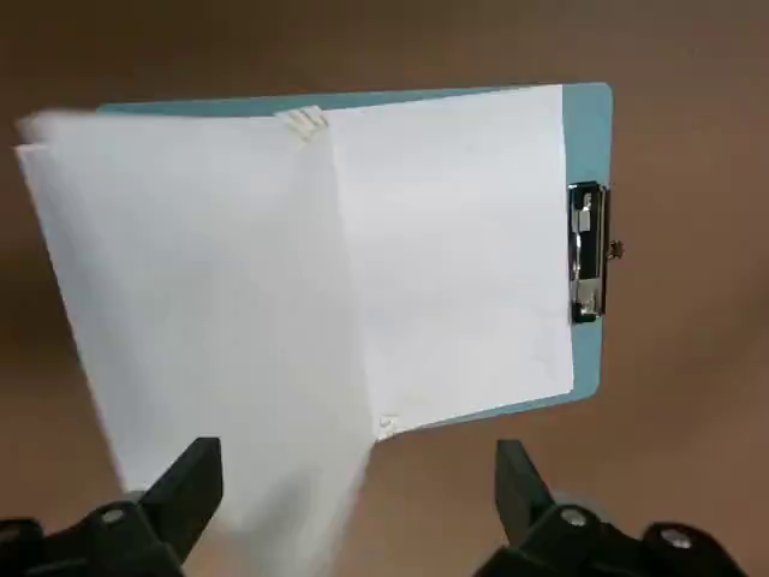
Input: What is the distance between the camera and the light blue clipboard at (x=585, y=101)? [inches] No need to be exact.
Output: That's 12 in.
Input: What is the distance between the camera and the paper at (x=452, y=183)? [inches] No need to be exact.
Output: That's 12 in.
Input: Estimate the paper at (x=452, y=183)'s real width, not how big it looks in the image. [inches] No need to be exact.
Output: About 6 in, judging by the image.
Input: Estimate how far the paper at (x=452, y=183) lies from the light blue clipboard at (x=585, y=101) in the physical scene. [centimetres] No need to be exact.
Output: roughly 10 cm
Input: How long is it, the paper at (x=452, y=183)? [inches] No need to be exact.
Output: About 8 in, I think.
